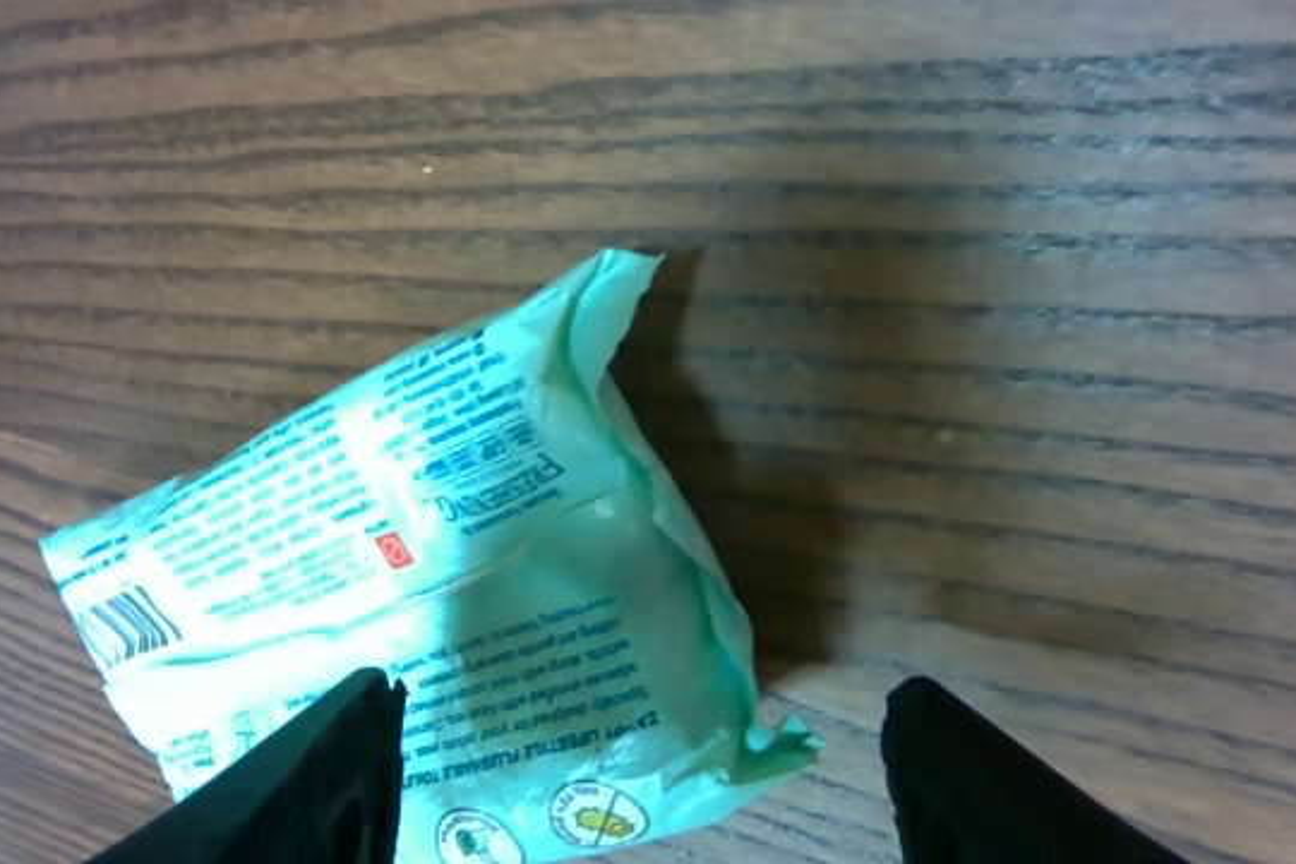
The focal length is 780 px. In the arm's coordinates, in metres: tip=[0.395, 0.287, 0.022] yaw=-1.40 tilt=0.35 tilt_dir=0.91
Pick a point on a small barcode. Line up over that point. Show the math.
Small barcode: pixel (126, 625)
Where the gripper would land: (663, 714)
Offset right in the picture: about -0.086 m
Offset up in the picture: about 0.001 m
Picture right, in the arm's axes = (cos(yaw), sin(yaw)) = (cos(-1.40), sin(-1.40)) = (0.170, -0.985)
Picture up, in the arm's axes = (-sin(yaw), cos(yaw)) = (0.985, 0.170)
Move = offset right * picture right + offset up * picture up = -0.086 * (0.170, -0.985) + 0.001 * (0.985, 0.170) = (-0.014, 0.085) m
Goal = tip + move = (0.395, 0.287) + (-0.014, 0.085) = (0.381, 0.372) m
Length of the move = sqrt((-0.014)^2 + 0.085^2) = 0.086 m
Already lined up (within 0.02 m)? 0.086 >= 0.02, so no
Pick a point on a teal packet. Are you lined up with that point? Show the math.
Teal packet: pixel (445, 536)
Where the gripper would land: (663, 714)
Offset right in the picture: about -0.029 m
Offset up in the picture: about 0.020 m
Picture right, in the arm's axes = (cos(yaw), sin(yaw)) = (cos(-1.40), sin(-1.40)) = (0.170, -0.985)
Picture up, in the arm's axes = (-sin(yaw), cos(yaw)) = (0.985, 0.170)
Move = offset right * picture right + offset up * picture up = -0.029 * (0.170, -0.985) + 0.020 * (0.985, 0.170) = (0.015, 0.032) m
Goal = tip + move = (0.395, 0.287) + (0.015, 0.032) = (0.410, 0.319) m
Length of the move = sqrt(0.015^2 + 0.032^2) = 0.035 m
Lined up (within 0.02 m)? 0.035 >= 0.02, so no
